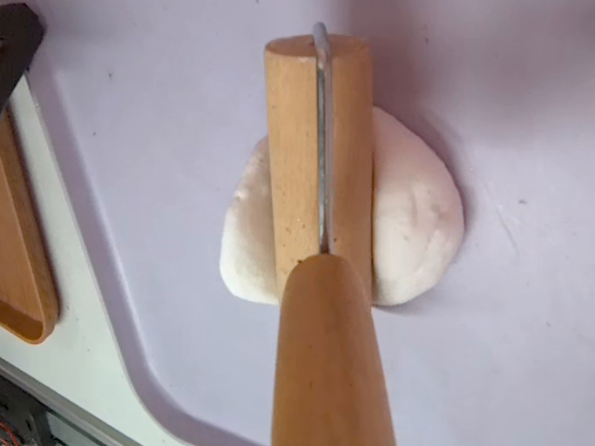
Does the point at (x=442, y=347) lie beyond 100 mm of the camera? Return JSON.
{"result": true}
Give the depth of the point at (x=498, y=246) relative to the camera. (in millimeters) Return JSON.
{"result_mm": 179}
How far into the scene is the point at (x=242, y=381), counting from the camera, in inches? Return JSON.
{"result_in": 11.8}
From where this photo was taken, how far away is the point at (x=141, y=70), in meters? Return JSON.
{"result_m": 0.249}
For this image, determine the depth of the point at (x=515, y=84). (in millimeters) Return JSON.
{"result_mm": 155}
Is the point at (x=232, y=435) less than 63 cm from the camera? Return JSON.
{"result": true}
